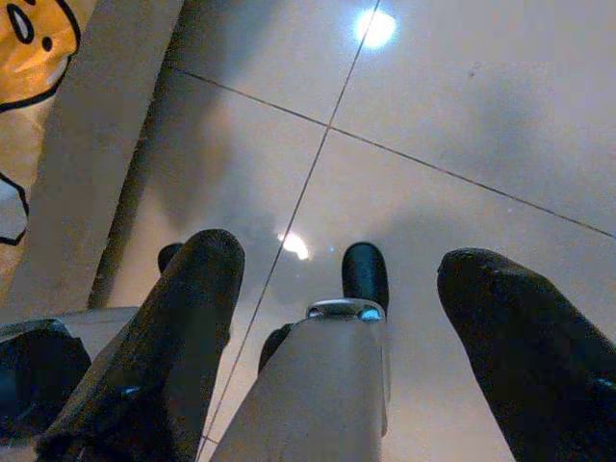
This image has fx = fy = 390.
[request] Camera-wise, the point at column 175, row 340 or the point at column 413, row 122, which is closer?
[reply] the point at column 175, row 340
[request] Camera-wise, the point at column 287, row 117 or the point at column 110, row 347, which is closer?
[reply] the point at column 110, row 347
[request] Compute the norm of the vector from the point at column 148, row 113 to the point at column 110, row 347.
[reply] 65.1 cm
